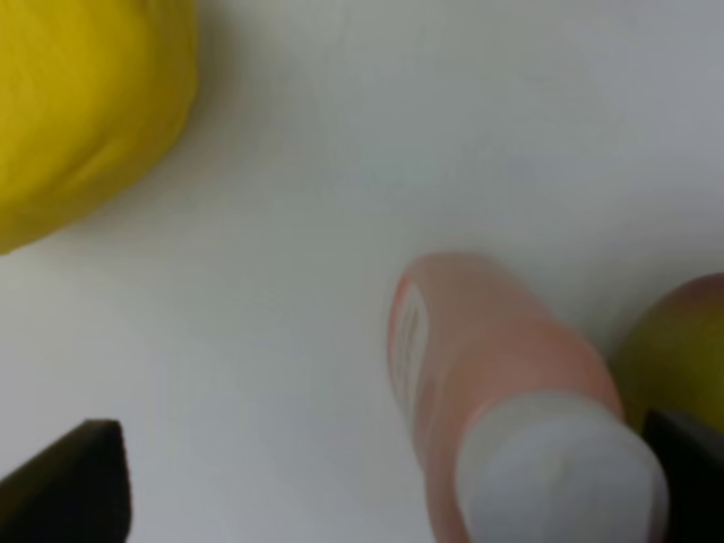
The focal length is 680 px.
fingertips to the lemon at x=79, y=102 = 8.6 centimetres
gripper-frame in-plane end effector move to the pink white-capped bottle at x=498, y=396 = 1.8 centimetres right, then 1.3 centimetres up
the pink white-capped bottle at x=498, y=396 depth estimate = 11.2 centimetres
